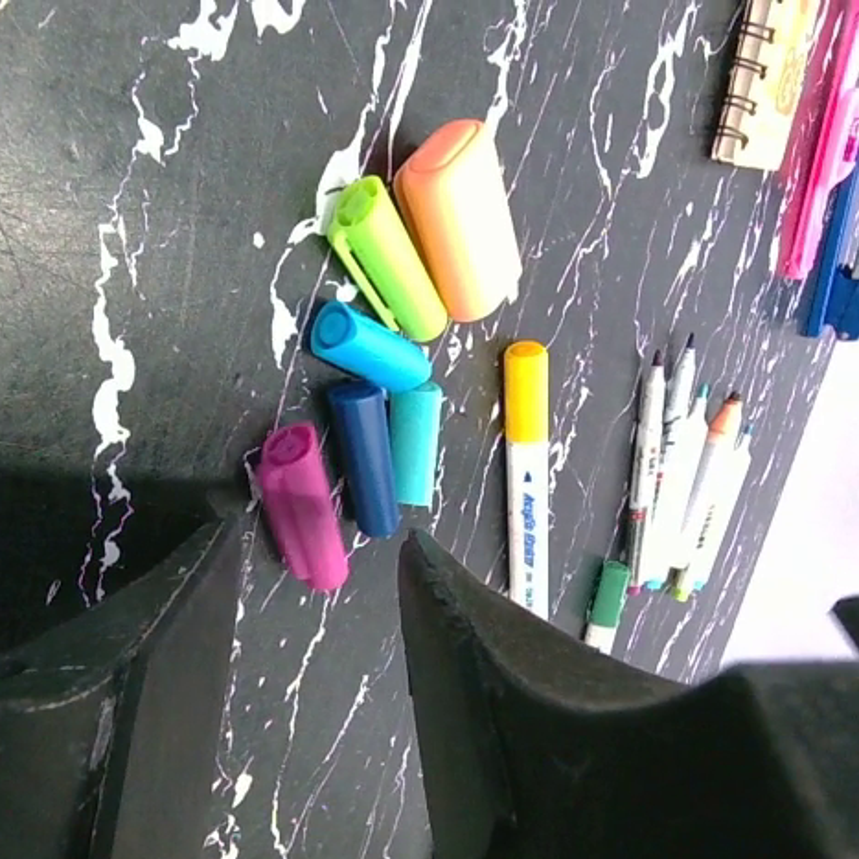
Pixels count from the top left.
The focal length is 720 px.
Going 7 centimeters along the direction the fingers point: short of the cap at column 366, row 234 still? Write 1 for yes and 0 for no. 0
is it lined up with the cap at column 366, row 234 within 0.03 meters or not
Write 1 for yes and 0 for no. 0
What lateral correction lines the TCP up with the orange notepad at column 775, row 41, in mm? 173 millimeters to the right, approximately.
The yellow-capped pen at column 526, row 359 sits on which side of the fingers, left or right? My answer: right.
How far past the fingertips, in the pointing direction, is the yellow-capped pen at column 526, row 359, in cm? 7.2 centimeters or so.
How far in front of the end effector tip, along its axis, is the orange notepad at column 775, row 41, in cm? Looks like 21.4 centimeters.
